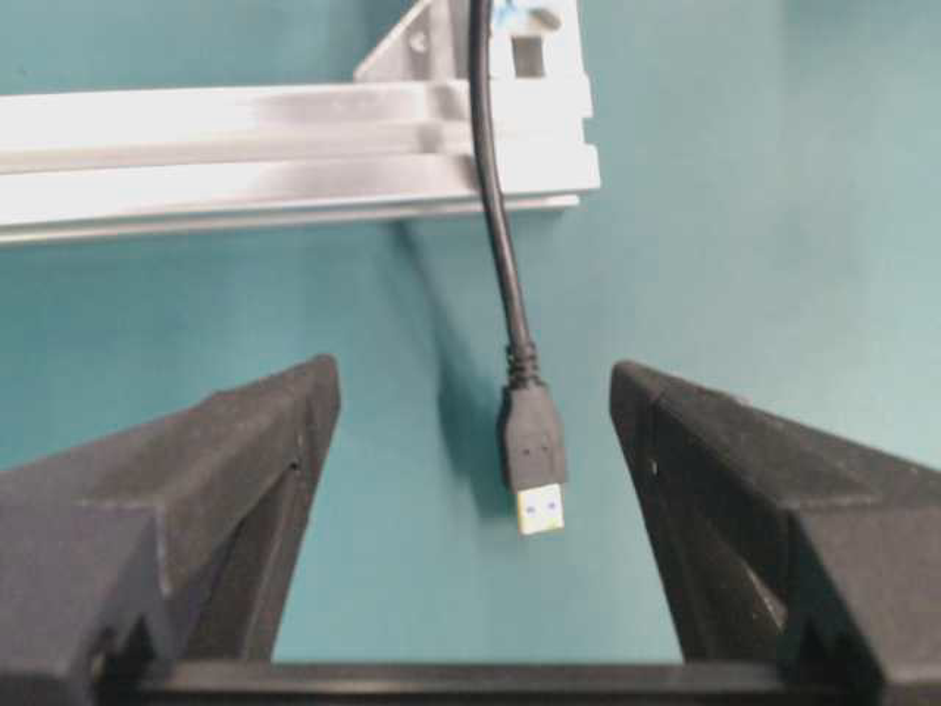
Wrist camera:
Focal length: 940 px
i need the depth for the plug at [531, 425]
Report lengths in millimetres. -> 246 millimetres.
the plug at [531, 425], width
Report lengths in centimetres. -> Approximately 1.7 centimetres.
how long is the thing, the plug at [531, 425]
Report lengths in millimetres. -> 42 millimetres.
